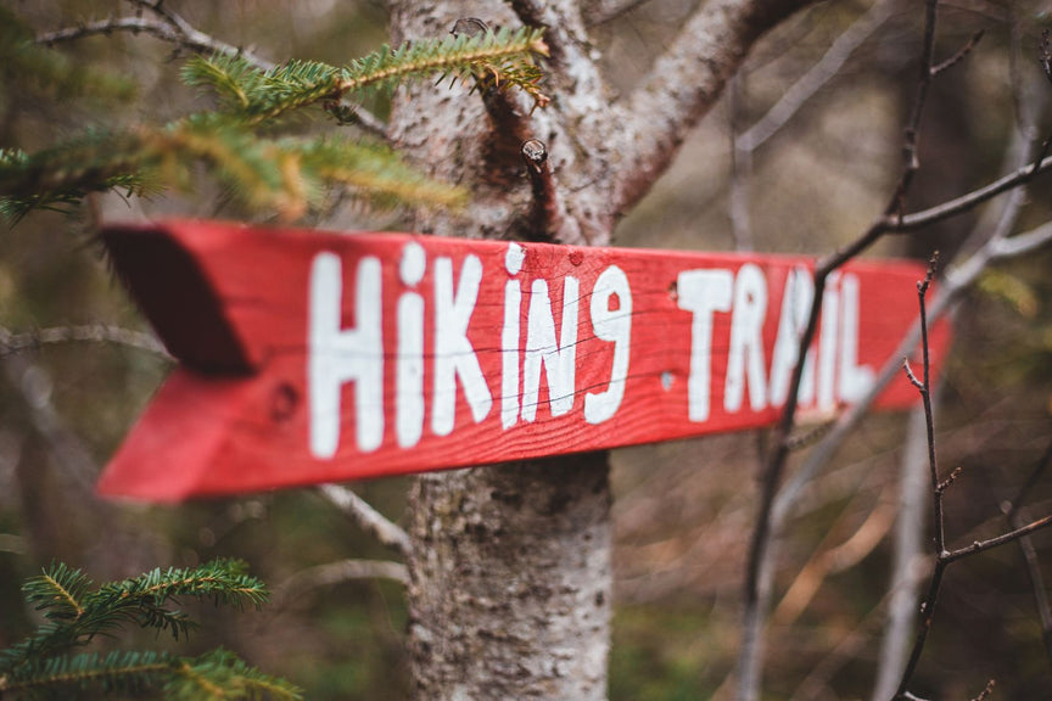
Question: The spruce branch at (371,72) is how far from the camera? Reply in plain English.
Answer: The picture puts the spruce branch at (371,72) at a depth of 453 mm.

